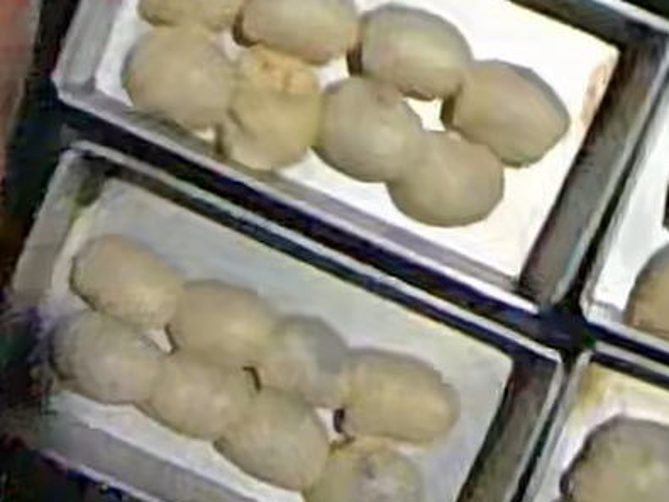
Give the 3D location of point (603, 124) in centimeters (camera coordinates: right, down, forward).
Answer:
(10.8, -5.0, 53.2)

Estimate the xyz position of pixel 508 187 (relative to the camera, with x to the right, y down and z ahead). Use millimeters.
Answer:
(71, -26, 543)

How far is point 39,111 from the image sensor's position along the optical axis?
1.616 ft

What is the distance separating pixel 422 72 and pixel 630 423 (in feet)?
0.54

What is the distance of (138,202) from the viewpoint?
21.07 inches

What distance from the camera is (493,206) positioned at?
528 mm

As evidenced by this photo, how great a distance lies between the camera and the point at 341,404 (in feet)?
1.78

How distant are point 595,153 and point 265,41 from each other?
140 millimetres

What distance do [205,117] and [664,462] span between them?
22.9 centimetres

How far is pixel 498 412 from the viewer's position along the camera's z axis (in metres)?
0.55

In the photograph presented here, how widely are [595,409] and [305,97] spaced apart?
17.7 cm

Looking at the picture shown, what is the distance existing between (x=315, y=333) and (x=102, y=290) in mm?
89

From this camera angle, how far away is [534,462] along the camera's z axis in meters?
0.51

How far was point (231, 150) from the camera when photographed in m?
0.52

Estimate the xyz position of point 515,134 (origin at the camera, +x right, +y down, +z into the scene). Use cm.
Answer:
(7.1, -4.5, 51.8)

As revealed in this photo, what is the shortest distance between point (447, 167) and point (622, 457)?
138mm

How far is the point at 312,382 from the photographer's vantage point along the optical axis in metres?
0.55

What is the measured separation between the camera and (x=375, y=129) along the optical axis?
518 millimetres
